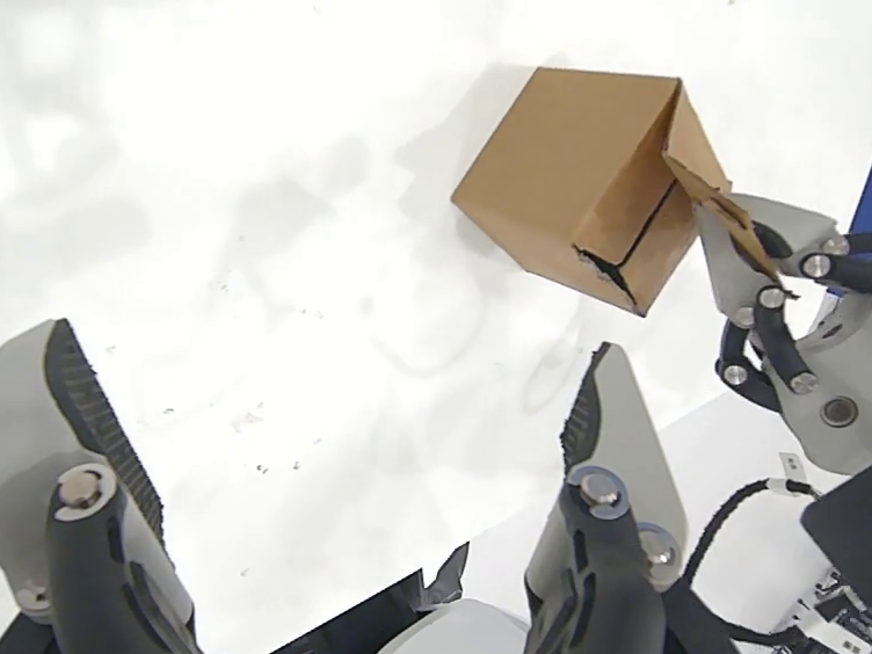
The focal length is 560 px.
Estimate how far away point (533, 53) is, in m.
0.27
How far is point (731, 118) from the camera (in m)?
0.38
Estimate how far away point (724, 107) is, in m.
0.37
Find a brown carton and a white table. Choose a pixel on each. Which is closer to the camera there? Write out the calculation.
Brown carton: pixel (572, 189), depth ≈ 23.6 cm
White table: pixel (117, 14), depth ≈ 18.3 cm
Comparison: 18.3 < 23.6
Closer to the camera: white table
